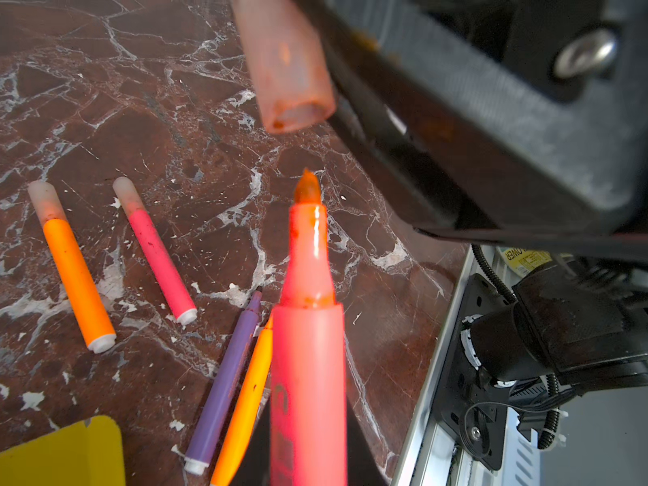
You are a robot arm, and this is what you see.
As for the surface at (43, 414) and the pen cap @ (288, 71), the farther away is the surface at (43, 414).
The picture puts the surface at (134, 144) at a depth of 10.4 inches.
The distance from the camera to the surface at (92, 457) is 5.4 inches.
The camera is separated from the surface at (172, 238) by 9.2 inches.
